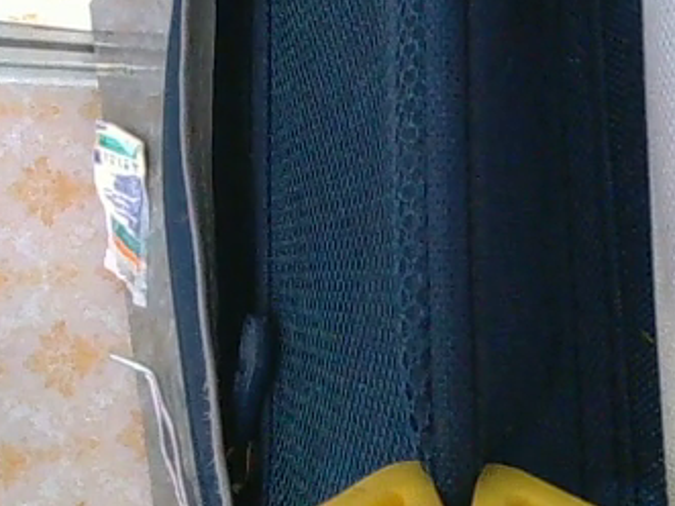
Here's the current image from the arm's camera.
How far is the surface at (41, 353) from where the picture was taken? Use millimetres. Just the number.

689

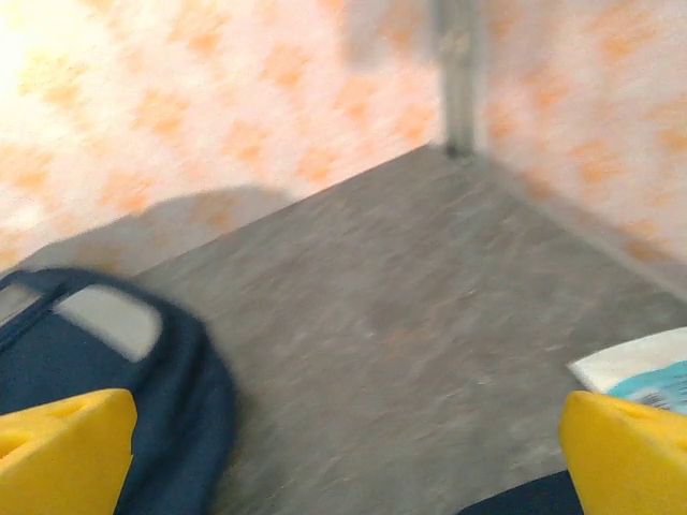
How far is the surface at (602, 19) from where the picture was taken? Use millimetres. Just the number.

344

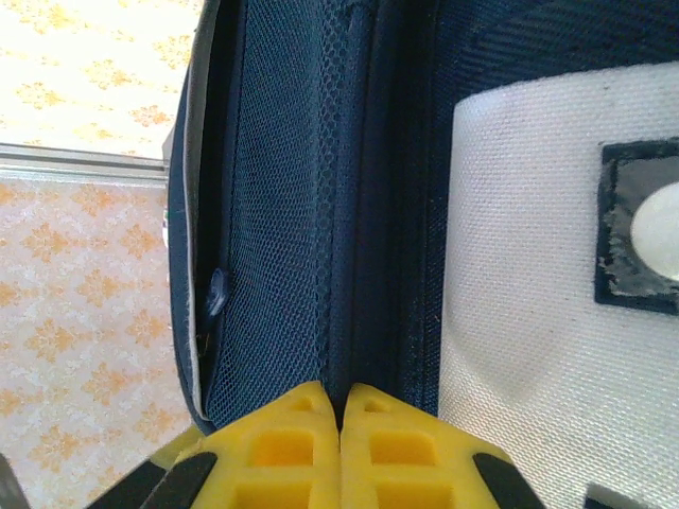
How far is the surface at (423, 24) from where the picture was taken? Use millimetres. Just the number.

105

